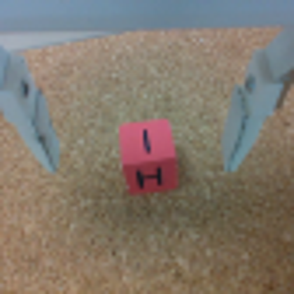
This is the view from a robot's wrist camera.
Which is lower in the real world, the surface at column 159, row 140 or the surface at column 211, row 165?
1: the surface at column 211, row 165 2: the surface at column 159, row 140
1
